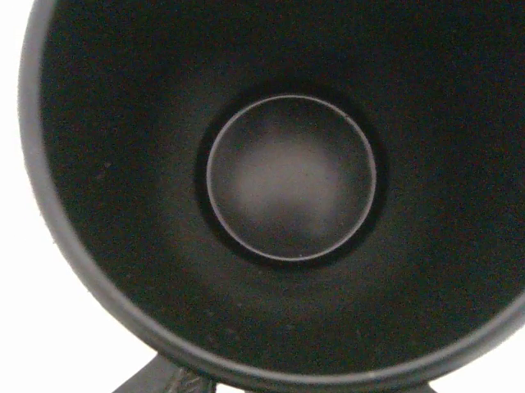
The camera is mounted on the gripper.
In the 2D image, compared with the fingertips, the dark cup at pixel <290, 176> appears higher.
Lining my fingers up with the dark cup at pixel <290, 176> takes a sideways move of 0.8 cm right.
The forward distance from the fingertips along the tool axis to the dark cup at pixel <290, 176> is 5.5 cm.
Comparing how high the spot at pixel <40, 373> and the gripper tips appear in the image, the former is lower.
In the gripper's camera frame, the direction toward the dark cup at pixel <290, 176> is up.
